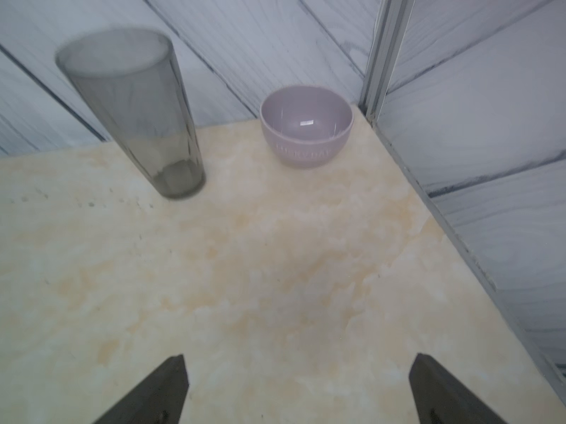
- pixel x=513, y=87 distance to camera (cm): 23.1
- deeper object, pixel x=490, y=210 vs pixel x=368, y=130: pixel x=368, y=130
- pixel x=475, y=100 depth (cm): 26.8
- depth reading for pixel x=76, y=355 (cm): 20.3
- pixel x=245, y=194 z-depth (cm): 29.5
